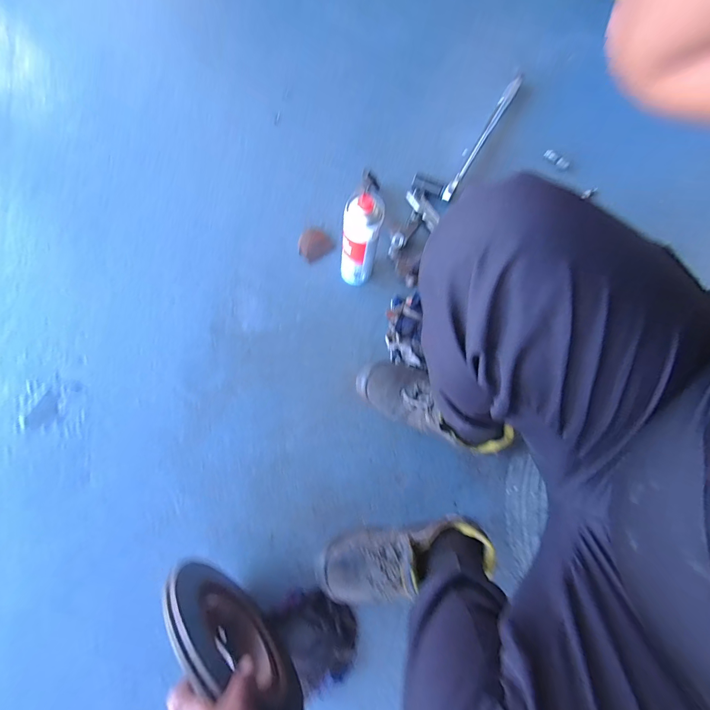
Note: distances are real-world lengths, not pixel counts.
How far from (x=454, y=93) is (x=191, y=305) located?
943 millimetres

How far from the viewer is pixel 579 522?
35.8 centimetres

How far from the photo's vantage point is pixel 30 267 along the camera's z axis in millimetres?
719

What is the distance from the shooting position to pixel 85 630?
584mm

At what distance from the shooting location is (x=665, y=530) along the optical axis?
244 mm

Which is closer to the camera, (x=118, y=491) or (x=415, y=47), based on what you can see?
(x=118, y=491)

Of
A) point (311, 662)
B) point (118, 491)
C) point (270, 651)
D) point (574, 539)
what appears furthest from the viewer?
point (118, 491)

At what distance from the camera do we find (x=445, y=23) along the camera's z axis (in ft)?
3.267

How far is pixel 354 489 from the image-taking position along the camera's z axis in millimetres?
640

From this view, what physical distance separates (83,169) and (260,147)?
41.2cm

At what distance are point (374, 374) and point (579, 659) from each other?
0.455 meters

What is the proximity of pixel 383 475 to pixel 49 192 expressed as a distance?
96.9 cm

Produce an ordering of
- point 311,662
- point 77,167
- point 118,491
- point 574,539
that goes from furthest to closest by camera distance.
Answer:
point 77,167
point 118,491
point 311,662
point 574,539

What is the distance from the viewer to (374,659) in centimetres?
58.7

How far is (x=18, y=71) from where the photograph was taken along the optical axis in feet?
2.939

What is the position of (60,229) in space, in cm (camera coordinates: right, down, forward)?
(-64.3, -27.4, 74.8)

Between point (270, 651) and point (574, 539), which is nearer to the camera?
point (574, 539)

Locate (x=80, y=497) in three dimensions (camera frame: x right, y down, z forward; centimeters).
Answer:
(-50.6, 26.2, 63.1)

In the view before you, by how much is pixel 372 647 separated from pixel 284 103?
1.181 metres

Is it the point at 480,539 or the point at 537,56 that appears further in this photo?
the point at 537,56

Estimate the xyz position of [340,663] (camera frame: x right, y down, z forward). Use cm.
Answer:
(-2.4, 50.6, 56.3)

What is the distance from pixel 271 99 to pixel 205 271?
18.80 inches

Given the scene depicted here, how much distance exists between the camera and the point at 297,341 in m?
0.706
